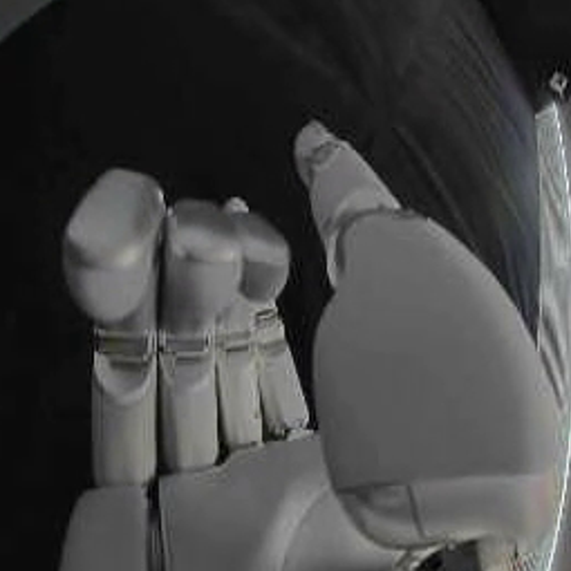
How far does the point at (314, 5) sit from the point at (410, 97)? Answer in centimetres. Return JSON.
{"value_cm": 45.2}
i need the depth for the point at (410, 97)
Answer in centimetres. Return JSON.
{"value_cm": 97.9}
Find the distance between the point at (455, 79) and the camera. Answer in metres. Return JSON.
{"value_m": 1.220}
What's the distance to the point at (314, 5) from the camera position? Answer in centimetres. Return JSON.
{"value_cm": 78.3}
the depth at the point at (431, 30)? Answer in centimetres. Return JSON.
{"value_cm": 116.2}
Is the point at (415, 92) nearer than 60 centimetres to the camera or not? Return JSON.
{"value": false}
